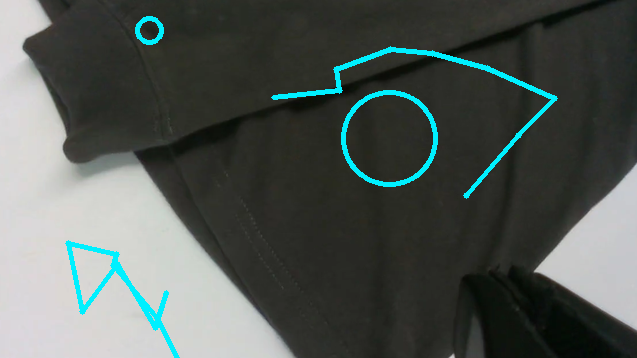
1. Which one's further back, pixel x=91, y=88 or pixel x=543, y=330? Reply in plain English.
The farther one is pixel x=91, y=88.
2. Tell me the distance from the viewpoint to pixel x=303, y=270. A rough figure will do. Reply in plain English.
274mm, roughly.
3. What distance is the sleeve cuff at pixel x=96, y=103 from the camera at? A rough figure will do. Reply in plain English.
Estimated at 283mm.
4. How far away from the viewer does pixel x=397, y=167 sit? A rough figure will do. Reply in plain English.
Maybe 281mm.
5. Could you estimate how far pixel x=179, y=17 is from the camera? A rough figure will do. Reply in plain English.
The camera is 291mm from pixel x=179, y=17.
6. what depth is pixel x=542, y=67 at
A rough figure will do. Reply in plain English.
287mm or so.
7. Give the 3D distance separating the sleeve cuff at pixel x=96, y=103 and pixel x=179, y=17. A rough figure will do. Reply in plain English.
It comes to 66mm.
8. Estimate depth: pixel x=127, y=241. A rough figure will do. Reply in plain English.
About 274mm.
